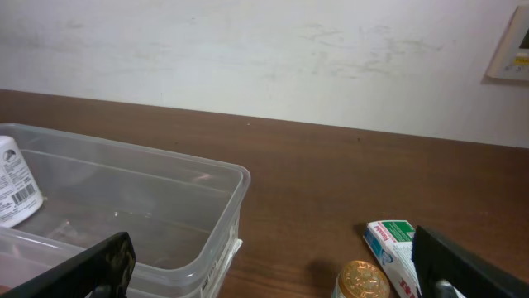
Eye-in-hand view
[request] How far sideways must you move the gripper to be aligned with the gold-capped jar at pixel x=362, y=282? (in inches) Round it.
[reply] That's 3 in right.
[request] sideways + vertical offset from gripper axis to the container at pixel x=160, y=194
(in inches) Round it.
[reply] Go 5 in left and 4 in down.
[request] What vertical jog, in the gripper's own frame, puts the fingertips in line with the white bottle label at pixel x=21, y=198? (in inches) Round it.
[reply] The gripper should go 4 in down.
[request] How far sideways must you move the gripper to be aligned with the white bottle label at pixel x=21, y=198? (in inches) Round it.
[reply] That's 11 in left.
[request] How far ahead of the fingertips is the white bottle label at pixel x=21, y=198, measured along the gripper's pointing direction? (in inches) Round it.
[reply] Something like 7 in.
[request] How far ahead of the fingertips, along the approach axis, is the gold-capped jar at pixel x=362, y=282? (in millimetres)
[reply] 83 mm.
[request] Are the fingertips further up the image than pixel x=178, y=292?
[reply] Yes.
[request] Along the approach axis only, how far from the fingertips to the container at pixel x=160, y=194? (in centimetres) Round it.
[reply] Around 19 cm forward.
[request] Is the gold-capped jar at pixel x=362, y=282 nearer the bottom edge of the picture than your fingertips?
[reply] Yes.
